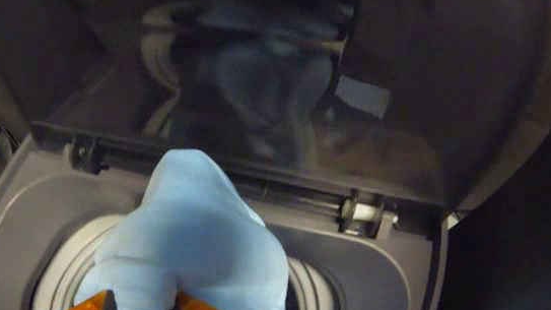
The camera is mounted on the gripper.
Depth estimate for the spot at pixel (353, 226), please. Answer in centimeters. 24.1
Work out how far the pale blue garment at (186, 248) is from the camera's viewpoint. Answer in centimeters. 14.4
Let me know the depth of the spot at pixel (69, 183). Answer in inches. 10.2
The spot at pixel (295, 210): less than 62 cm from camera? yep
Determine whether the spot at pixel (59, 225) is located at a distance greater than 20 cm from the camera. yep
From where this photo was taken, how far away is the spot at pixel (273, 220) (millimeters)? 245
